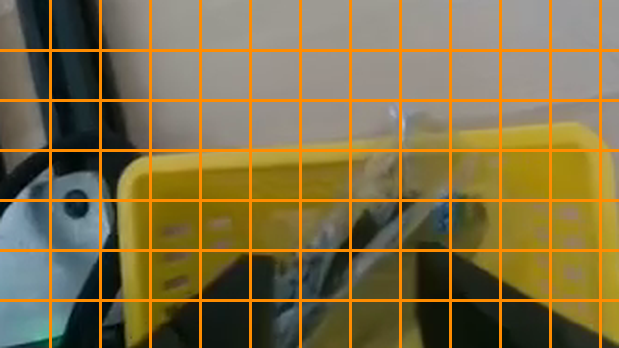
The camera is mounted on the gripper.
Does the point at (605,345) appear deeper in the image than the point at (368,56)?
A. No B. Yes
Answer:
A.
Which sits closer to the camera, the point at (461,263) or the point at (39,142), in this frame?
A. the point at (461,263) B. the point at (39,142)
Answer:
A.
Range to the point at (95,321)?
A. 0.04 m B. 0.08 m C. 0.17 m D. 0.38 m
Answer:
C.
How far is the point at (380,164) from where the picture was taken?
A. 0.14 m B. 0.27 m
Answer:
A.
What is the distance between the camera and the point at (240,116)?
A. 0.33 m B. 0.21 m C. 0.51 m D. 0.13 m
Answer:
B.
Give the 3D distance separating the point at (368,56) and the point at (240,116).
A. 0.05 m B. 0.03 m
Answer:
A.
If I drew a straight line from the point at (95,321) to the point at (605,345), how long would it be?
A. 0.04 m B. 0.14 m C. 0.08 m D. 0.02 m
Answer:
B.
